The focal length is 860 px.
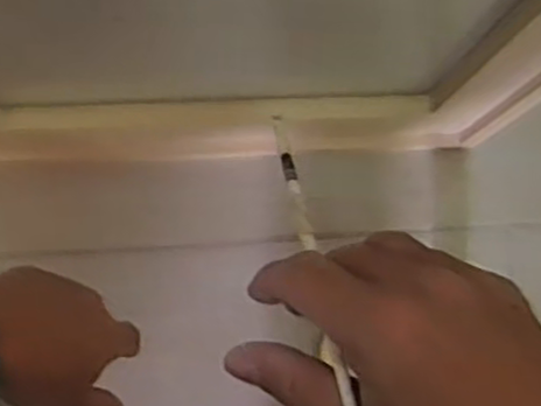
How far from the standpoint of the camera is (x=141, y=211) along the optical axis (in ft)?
2.796

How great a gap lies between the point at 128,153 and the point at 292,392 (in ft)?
1.816

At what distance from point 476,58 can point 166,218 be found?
350 mm

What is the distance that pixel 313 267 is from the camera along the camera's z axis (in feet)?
1.080

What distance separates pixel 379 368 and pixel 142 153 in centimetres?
58.4

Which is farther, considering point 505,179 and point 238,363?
point 505,179

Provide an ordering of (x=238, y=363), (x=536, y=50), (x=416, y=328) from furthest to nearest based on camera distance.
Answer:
(x=536, y=50) > (x=238, y=363) > (x=416, y=328)

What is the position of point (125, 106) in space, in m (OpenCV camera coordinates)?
(-0.143, -0.095, 0.854)

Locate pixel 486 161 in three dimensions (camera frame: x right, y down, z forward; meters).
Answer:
(0.302, -0.058, 1.203)

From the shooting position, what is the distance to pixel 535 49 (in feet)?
2.068

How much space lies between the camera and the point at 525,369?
29.0 cm

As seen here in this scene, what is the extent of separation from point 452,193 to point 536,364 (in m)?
0.555

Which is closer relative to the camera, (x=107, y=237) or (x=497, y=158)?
(x=107, y=237)

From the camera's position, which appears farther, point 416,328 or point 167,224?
point 167,224

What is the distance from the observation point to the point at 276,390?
13.36 inches

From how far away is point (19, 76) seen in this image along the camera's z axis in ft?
2.733

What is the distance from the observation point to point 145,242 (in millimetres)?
854

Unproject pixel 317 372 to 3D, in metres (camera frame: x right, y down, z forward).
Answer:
(0.018, 0.066, 0.331)

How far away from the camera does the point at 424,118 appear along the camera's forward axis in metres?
0.794

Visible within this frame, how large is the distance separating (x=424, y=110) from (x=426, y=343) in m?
0.524

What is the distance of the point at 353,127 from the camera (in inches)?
32.99

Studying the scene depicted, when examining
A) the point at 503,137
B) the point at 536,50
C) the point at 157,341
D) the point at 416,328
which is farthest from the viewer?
the point at 503,137

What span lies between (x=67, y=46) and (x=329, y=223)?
31.1 centimetres
